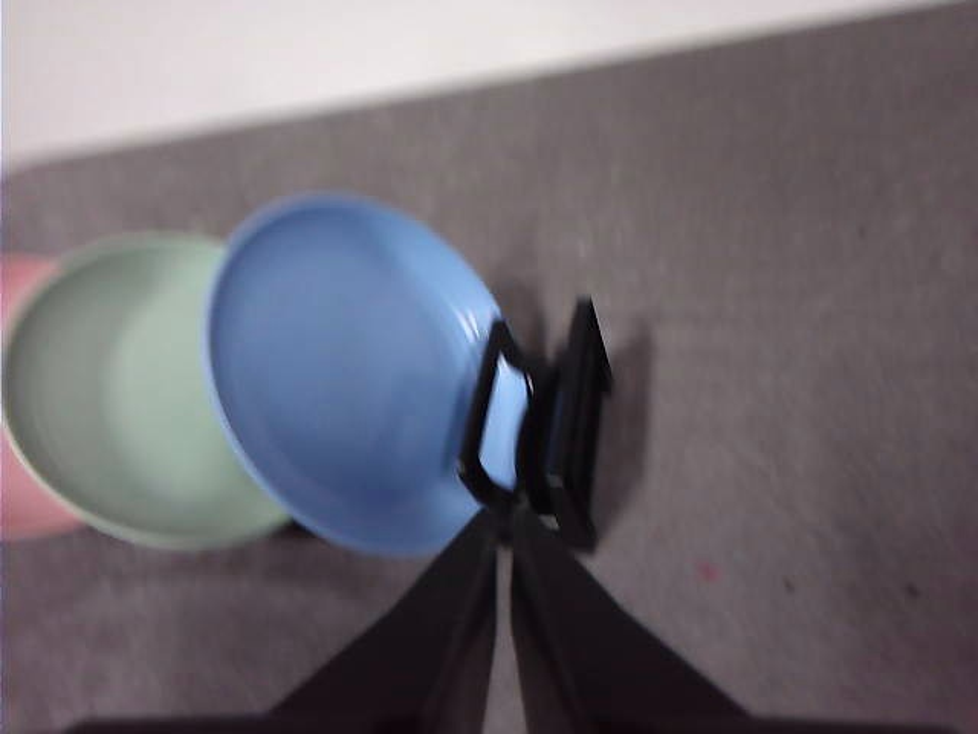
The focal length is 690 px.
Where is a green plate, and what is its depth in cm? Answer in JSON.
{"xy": [110, 419], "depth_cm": 38.9}
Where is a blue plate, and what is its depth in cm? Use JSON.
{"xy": [347, 320], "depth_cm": 37.9}
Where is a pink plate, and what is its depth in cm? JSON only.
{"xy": [32, 513], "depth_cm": 42.9}
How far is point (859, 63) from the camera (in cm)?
56.2
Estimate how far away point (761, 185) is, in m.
0.51
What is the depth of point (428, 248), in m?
0.41
